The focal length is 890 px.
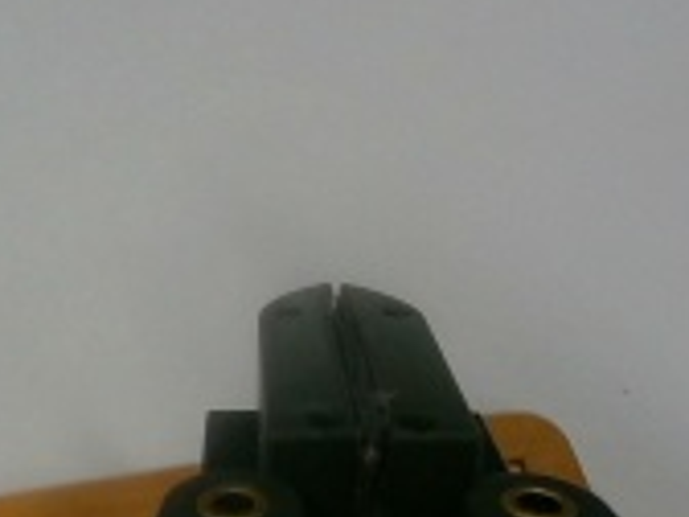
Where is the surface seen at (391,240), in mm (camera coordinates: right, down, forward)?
(10, -4, 198)

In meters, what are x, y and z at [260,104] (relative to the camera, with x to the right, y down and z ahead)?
(-0.022, -0.038, 0.227)

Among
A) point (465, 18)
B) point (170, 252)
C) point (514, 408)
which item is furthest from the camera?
point (465, 18)

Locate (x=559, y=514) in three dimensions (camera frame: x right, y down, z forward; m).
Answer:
(0.017, 0.020, 0.071)

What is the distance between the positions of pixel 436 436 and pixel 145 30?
0.654 ft

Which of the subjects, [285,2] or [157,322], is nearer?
[157,322]

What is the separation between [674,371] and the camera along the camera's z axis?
177mm

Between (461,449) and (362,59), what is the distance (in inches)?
6.99

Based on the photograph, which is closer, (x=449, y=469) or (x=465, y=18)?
(x=449, y=469)

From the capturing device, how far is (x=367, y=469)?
0.076 metres

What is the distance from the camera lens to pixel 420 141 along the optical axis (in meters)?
0.219

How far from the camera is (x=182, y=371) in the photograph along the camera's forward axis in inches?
6.85

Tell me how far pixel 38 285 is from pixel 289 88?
0.084 metres

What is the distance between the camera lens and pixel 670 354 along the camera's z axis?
180mm

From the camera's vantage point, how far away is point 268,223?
201 mm

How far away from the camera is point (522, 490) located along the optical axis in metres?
0.074

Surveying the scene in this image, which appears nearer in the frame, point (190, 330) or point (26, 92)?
point (190, 330)

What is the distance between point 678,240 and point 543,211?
0.093 ft

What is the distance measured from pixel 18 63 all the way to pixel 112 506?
0.141 meters

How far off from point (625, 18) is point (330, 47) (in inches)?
3.13

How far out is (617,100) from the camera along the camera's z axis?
230 mm

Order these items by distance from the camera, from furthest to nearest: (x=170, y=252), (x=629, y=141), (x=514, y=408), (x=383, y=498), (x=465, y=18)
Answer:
(x=465, y=18), (x=629, y=141), (x=170, y=252), (x=514, y=408), (x=383, y=498)

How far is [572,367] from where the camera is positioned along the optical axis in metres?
0.177
